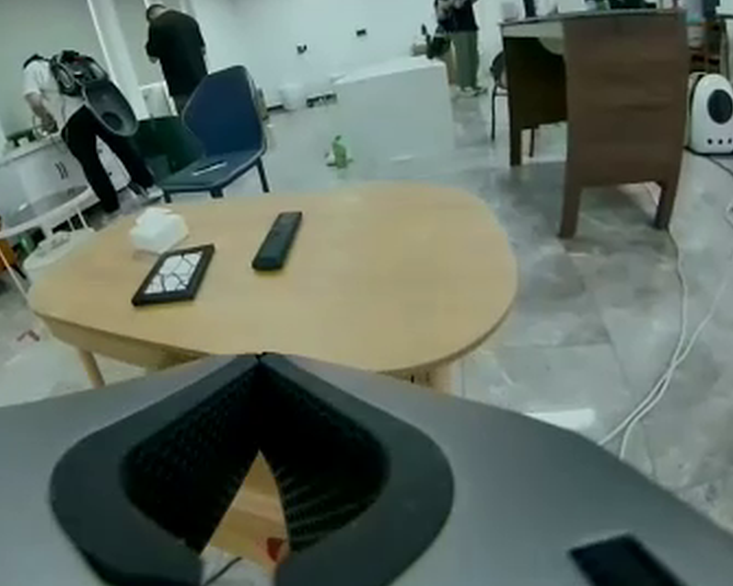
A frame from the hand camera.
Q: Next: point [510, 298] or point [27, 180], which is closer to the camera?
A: Point [510, 298].
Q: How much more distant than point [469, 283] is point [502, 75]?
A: ~4.2 feet.
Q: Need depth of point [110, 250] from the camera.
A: ~2.0 feet.
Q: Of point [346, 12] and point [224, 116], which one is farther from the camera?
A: Point [346, 12].
